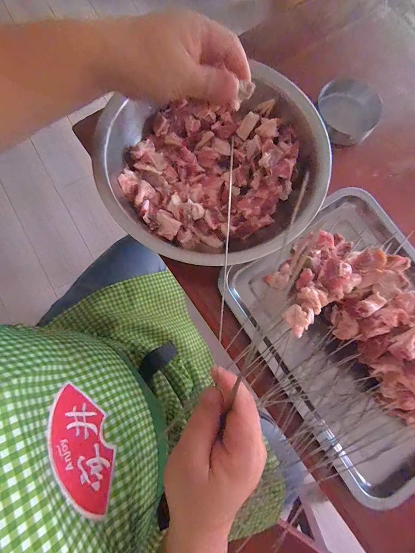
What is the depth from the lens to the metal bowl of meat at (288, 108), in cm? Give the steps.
Edges: (92, 162), (331, 162)
Real size across the line of sight: about 33.3 cm
Size in pixels = 331 - 92 = 239 px
Focal length: about 270 px
Distance from the camera = focal length * real size / size in pixels = 270 * 33.3 / 239 = 37.6 cm
